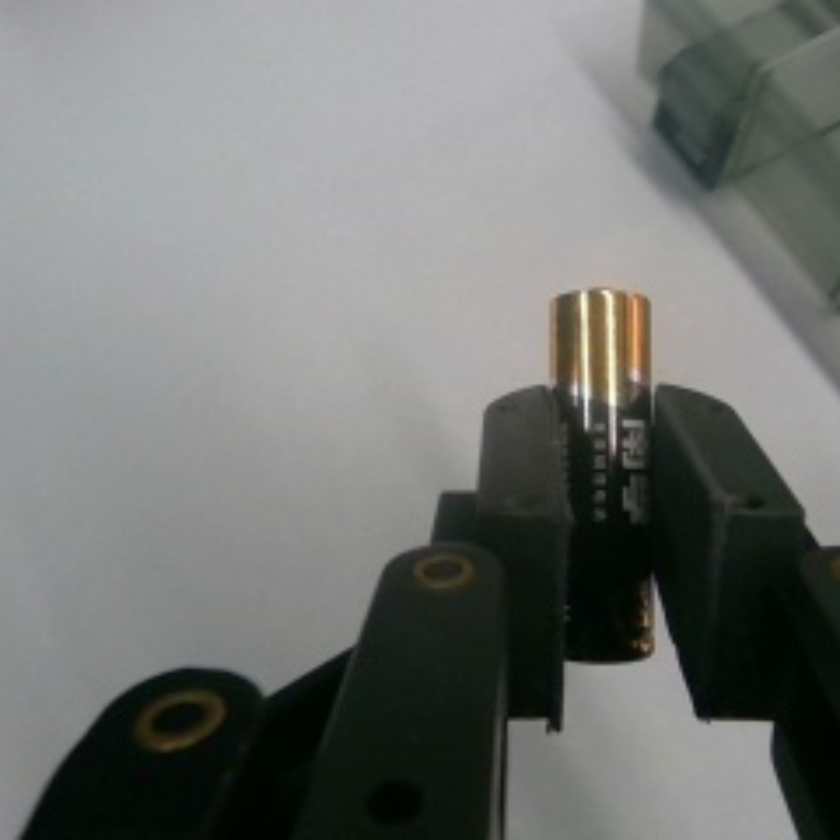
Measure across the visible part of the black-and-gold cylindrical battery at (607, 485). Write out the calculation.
Physical size ≈ 5.1 cm
Endpoints: (598, 288), (615, 659)
Size in the image = √((615 - 598)² + (659 - 288)²) = 371 px
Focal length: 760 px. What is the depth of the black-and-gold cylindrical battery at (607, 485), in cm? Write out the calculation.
Depth = focal length · physical size / size in the image = 760 · 5.1 / 371 = 10.4 cm
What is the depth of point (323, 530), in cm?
18.5
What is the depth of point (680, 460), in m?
0.09
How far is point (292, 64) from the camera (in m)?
0.23
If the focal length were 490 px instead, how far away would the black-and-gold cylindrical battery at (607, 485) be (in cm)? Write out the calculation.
Depth = focal length · physical size / size in the image = 490 · 5.1 / 371 = 6.7 cm
